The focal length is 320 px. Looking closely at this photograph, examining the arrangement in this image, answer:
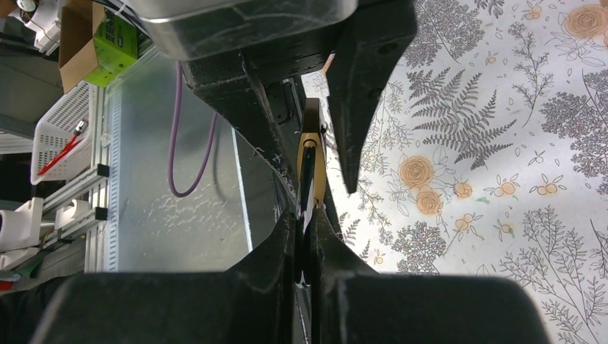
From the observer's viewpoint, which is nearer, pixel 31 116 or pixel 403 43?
pixel 403 43

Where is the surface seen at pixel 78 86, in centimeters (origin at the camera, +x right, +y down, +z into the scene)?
(-73.6, -27.7, 102.9)

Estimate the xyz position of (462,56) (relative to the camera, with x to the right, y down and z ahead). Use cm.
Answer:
(19.8, -14.5, 39.4)

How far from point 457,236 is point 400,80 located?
215 mm

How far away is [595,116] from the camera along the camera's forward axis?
31.2cm

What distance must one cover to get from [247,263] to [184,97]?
0.656 metres

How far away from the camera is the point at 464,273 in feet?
1.075

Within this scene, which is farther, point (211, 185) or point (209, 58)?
point (211, 185)

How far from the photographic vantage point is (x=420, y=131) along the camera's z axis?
39.7cm

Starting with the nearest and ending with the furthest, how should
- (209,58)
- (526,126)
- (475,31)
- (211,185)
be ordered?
1. (209,58)
2. (526,126)
3. (475,31)
4. (211,185)

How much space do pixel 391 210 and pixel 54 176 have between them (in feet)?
3.585

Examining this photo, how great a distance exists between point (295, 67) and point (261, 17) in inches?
2.94

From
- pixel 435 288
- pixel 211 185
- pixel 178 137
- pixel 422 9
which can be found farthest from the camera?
pixel 178 137

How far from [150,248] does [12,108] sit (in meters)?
2.177

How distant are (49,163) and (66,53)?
0.458m

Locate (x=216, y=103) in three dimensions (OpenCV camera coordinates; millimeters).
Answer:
(-34, -26, 123)

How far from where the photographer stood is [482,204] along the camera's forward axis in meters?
0.342

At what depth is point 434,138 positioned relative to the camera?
38.7cm

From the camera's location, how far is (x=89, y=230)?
0.723 meters

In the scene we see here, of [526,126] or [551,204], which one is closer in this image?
[551,204]

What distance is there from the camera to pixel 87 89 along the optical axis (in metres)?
1.037

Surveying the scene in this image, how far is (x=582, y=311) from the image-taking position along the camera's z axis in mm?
282

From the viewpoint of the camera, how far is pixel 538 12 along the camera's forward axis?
0.362 m
